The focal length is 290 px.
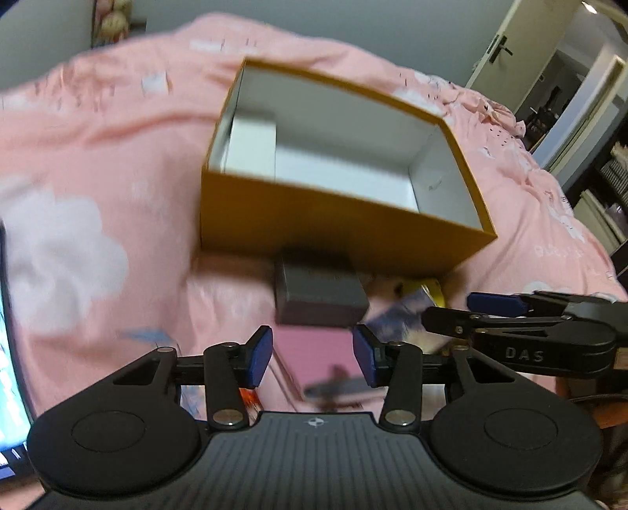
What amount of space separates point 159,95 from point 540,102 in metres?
5.301

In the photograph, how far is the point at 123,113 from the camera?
264 mm

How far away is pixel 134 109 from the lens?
0.912 feet

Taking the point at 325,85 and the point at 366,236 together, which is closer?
the point at 366,236

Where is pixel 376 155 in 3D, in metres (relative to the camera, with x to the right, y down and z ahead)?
(0.100, -0.173, 0.447)

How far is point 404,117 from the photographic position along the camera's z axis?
37.6cm

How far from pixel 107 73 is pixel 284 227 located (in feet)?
1.520

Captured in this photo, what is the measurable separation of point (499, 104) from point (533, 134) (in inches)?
137.25

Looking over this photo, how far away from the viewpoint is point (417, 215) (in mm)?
239

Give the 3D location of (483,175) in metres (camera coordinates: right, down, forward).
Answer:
(0.268, -0.138, 0.398)

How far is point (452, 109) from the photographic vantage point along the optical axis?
82.5 cm

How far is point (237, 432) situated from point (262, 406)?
16.8cm

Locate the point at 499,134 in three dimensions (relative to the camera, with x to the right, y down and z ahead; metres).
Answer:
(0.759, -0.526, 0.949)

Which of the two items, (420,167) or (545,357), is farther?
(420,167)

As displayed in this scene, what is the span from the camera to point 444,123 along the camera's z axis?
37.3cm

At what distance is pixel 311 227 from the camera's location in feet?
0.824

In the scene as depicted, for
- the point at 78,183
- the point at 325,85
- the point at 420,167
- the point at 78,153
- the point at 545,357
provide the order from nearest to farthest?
1. the point at 545,357
2. the point at 78,183
3. the point at 78,153
4. the point at 325,85
5. the point at 420,167

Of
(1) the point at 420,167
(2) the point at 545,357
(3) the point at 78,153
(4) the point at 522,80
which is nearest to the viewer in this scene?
(2) the point at 545,357

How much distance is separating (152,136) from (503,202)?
44.4 centimetres

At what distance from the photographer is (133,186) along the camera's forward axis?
0.184 metres

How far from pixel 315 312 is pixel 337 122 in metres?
0.289

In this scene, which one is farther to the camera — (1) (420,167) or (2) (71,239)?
(1) (420,167)

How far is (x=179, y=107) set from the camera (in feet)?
0.980
